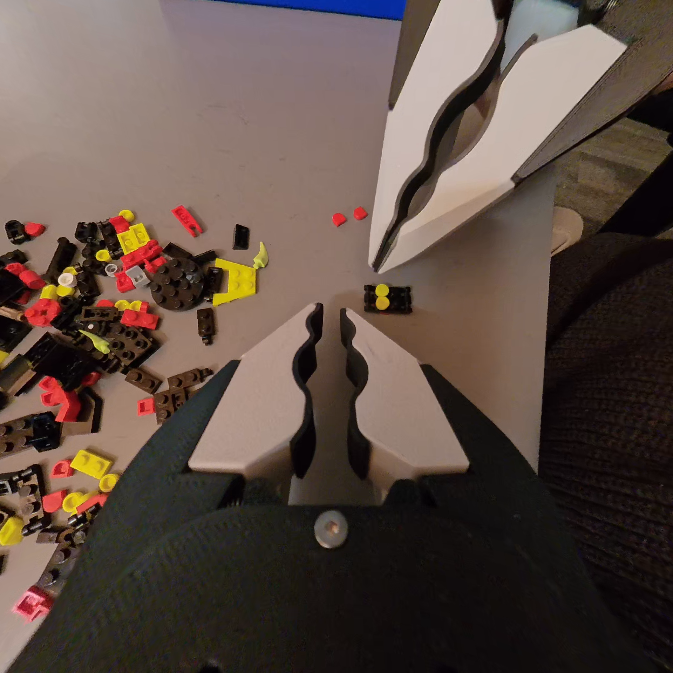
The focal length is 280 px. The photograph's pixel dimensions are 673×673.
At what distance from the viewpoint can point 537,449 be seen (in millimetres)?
157

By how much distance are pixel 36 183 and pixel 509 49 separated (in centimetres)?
27.1

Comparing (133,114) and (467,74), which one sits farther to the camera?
(133,114)

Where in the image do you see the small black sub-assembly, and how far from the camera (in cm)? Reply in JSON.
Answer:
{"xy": [388, 299], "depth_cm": 17.1}

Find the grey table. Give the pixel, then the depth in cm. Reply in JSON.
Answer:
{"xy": [225, 120], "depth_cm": 21.3}

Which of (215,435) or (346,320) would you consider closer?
(215,435)

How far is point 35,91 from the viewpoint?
0.206 m

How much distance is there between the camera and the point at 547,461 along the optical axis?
146 millimetres

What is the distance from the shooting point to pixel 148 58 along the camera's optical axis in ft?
0.741

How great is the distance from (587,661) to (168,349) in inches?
7.04

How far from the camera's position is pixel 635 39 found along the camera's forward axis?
0.081 m

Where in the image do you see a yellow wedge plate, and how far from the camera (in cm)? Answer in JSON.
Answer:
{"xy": [236, 281], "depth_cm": 16.9}

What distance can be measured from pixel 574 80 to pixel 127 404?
0.740 feet

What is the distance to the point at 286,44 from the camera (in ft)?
0.802

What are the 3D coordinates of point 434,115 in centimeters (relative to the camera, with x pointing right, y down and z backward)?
(3.8, -8.5, -10.9)

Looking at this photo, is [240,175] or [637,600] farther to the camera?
[240,175]

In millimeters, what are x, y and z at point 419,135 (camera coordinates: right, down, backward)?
(33, -81, -113)

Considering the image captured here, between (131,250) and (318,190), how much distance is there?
126mm

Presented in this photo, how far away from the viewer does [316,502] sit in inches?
5.53

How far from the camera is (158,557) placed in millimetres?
47

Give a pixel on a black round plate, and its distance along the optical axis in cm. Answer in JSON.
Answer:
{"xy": [177, 284], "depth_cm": 16.5}
